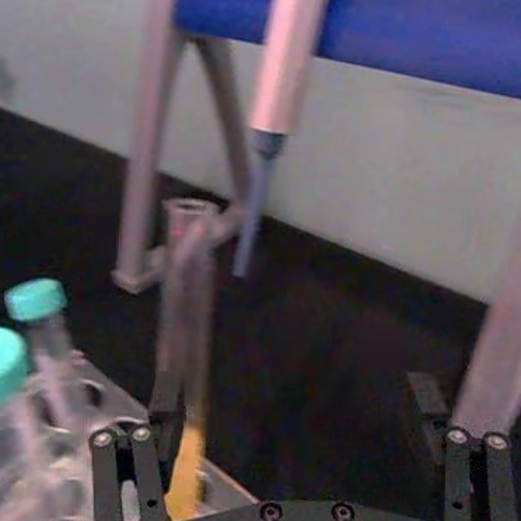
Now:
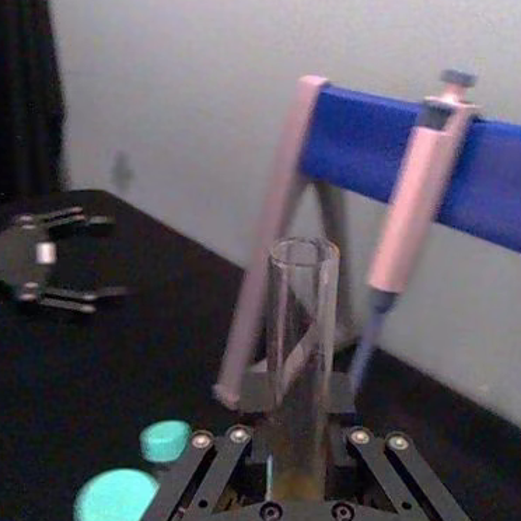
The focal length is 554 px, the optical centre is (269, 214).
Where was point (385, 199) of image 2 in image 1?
[262, 38]
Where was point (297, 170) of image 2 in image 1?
[172, 21]
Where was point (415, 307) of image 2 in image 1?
[316, 177]
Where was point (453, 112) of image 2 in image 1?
out of view
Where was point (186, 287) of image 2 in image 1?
[82, 188]
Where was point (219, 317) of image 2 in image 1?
[118, 212]
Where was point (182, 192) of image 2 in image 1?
[70, 92]
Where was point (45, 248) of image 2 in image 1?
out of view
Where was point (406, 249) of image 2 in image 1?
[288, 86]
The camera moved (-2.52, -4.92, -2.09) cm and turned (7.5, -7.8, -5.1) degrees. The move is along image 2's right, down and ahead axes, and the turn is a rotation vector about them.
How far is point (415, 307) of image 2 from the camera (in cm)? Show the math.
Match in image 1: (316, 177)
Lens distortion: small
Corrected for the turn = (316, 177) rotated by (-7.5, 7.8, 5.1) degrees = (393, 257)
Disparity in y = 257 − 307 = -50 px
Pixels from centre = 257 − 214 = 43 px
Depth = (focal length × move down − pixels from centre × move ahead) ÷ disparity = (554 × (-4.92) − 43 × (-2.09)) ÷ (-50) = (-2725.68 − (-89.87)) ÷ (-50) = -2635.81 ÷ (-50) = 52.7 cm
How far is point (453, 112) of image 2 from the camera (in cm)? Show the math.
Match in image 1: out of view, so can't triangulate
Depth ≈ 31.1 cm
